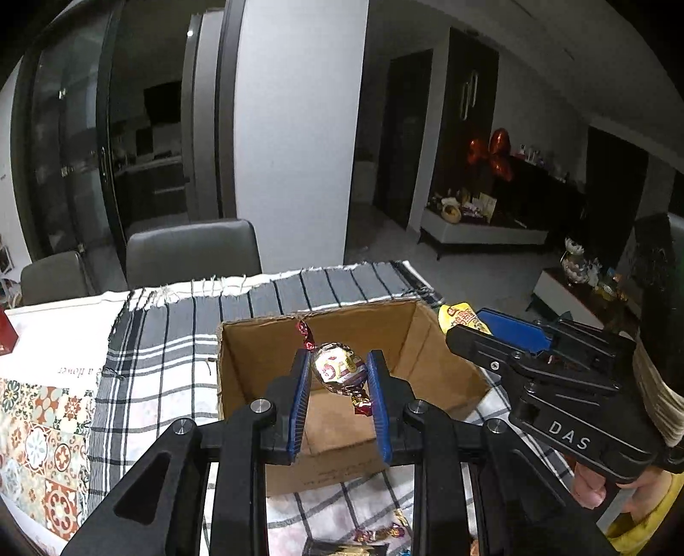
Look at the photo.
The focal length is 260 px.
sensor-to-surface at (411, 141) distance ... 2.43 m.
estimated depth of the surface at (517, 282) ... 2.13 m.
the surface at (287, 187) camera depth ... 1.21 m.
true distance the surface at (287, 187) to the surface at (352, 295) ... 0.89 m.
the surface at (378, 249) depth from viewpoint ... 2.36 m.
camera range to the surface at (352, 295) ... 0.56 m.
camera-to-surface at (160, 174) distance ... 2.37 m.
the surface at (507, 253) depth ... 2.68 m.
